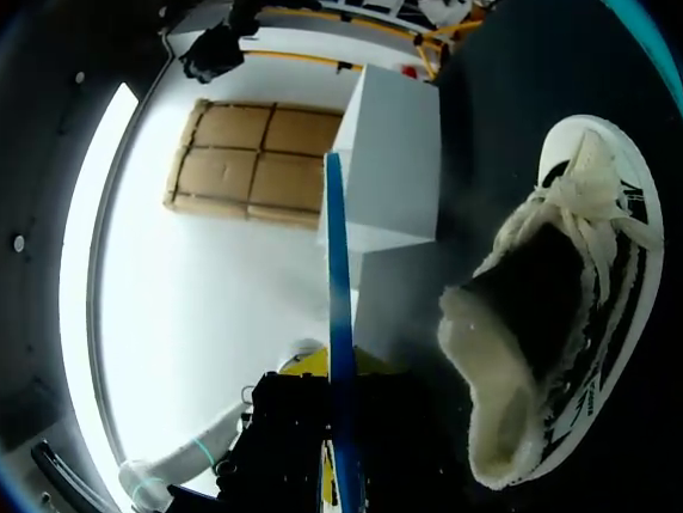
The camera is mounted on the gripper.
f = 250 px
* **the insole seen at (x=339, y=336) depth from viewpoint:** 71 mm
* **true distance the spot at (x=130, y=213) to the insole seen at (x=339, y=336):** 2013 mm
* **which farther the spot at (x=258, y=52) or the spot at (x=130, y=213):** the spot at (x=130, y=213)
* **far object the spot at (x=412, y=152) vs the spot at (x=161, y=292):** the spot at (x=161, y=292)
